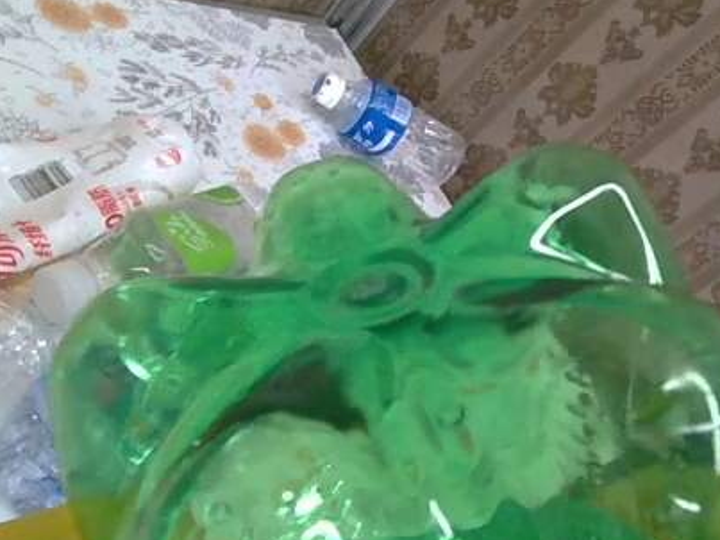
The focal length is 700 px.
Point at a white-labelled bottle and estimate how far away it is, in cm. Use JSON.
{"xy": [367, 111], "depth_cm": 65.9}
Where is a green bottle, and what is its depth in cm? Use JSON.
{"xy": [458, 446], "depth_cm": 6.2}
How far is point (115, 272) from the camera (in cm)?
38.1
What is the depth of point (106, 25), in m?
0.558
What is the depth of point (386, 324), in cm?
6.8
